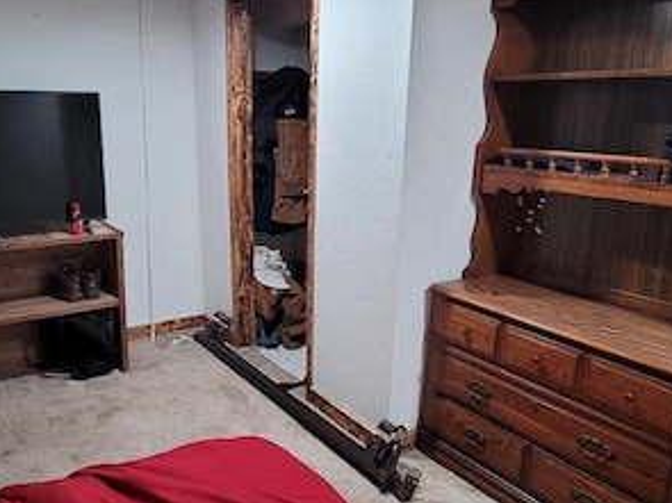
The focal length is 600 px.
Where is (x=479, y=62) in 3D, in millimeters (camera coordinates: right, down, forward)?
(576, -780, 2546)

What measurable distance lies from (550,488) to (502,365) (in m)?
0.46

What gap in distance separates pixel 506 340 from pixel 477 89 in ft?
3.39

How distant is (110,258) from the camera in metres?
3.37

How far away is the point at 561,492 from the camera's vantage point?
224cm

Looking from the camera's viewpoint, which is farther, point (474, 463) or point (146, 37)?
point (146, 37)

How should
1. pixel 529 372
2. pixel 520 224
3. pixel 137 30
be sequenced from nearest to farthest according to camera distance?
pixel 529 372, pixel 520 224, pixel 137 30

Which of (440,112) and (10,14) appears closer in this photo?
(440,112)

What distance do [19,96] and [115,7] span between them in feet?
2.79

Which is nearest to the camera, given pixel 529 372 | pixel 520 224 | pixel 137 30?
pixel 529 372

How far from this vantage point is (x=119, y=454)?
2.59 m

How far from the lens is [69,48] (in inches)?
130

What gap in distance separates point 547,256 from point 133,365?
234cm

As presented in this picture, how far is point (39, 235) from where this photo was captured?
3.14 meters

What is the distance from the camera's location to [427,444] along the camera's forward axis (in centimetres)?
273

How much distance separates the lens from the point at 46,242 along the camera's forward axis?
302 cm

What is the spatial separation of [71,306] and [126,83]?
136cm

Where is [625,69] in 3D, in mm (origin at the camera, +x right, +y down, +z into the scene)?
(1047, -670, 2321)

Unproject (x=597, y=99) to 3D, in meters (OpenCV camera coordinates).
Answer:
(1.03, -0.61, 2.53)

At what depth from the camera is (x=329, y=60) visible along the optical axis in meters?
2.73

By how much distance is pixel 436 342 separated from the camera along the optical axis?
2.64 meters

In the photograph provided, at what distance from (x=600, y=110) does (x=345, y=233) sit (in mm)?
1155

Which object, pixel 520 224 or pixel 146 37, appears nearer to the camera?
pixel 520 224
